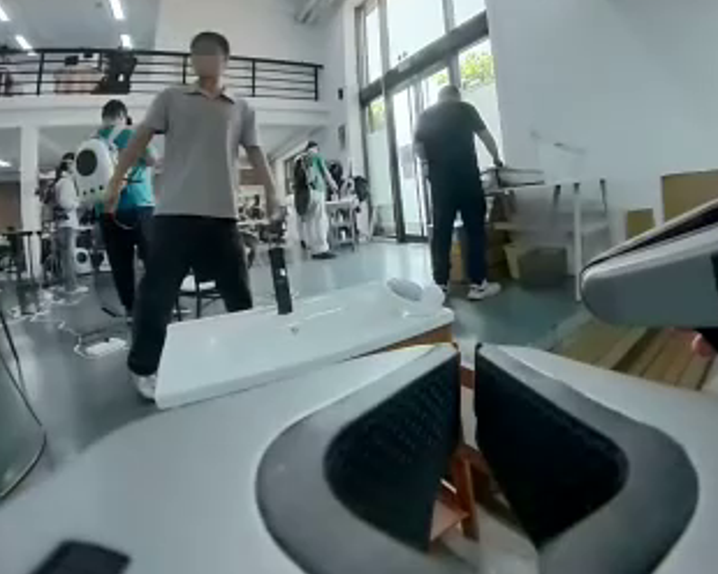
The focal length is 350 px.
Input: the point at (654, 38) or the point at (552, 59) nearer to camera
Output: the point at (654, 38)
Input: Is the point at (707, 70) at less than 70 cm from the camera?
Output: no
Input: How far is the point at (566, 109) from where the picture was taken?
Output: around 219 cm
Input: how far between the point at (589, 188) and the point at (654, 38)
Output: around 122 cm
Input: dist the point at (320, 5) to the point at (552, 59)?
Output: around 512 cm
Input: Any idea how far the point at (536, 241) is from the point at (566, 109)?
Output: around 114 cm
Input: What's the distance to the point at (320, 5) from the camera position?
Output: around 524 cm
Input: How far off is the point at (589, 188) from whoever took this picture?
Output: around 212 cm
